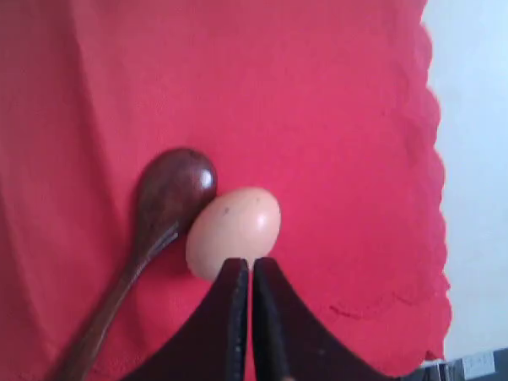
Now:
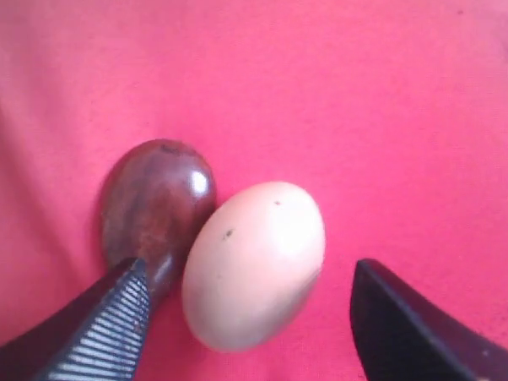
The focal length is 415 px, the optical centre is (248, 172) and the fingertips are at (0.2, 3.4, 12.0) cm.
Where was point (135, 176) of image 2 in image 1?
[169, 167]
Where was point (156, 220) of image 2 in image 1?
[178, 197]
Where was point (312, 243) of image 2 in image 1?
[273, 226]
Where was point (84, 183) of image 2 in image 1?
[134, 165]
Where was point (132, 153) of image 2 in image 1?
[168, 151]
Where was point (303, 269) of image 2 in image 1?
[264, 239]
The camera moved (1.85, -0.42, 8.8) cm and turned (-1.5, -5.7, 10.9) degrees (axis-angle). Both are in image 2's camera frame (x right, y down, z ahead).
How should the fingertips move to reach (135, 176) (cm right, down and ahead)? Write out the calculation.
Match in image 1: (169, 167)
Lens distortion: small
With the camera's turn undone = (169, 167) rotated by (1.5, 5.7, -10.9) degrees = (210, 167)
Shift in x = 210 − 135 = 75 px
Pixels from centre = 210 − 248 = -38 px
Depth = (focal length × move right − pixels from centre × move ahead) / shift = (415 × 1.85 − (-38) × 8.8) / 75 = (767.75 − (-334.4)) / 75 = 1102.15 / 75 = 14.7 cm
Right of the camera = (x − centre x) × depth / focal length = (135 − 248) × 14.7 / 415 = -4.0 cm
Down from the camera = (y − centre y) × depth / focal length = (176 − 172) × 14.7 / 415 = 0.1 cm
From the fingertips = (right, down, depth) − fingertips = (-4.0, 0.1, 14.7) − (0.2, 3.4, 12.0) = (-4.2, -3.3, 2.7) cm
Between the fingers? no
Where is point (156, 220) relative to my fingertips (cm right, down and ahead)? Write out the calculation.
Match in image 1: (178, 197)
Lens distortion: small
With the camera's turn undone = (178, 197) rotated by (1.5, 5.7, -10.9) degrees = (225, 195)
Shift in x = 225 − 156 = 69 px
Pixels from centre = 225 − 248 = -23 px
Depth = (focal length × move right − pixels from centre × move ahead) / shift = (415 × 1.85 − (-23) × 8.8) / 69 = (767.75 − (-202.4)) / 69 = 970.15 / 69 = 14.1 cm
Right of the camera = (x − centre x) × depth / focal length = (156 − 248) × 14.1 / 415 = -3.1 cm
Down from the camera = (y − centre y) × depth / focal length = (220 − 172) × 14.1 / 415 = 1.6 cm
From the fingertips = (right, down, depth) − fingertips = (-3.1, 1.6, 14.1) − (0.2, 3.4, 12.0) = (-3.3, -1.8, 2.1) cm
Between the fingers? no
